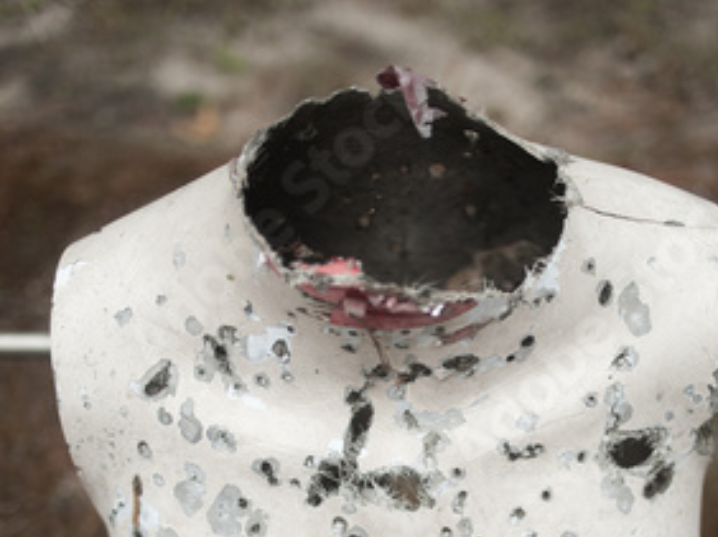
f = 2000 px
Going straight from the broken neck rim located at (403, 212) to the white mannequin located at (406, 535) covers eighteen centimetres.
The true width of the broken neck rim is eighteen centimetres.
The distance from the camera to the broken neck rim comes out to one hundred thirteen centimetres.
In camera coordinates, the white mannequin has a depth of one hundred twelve centimetres.
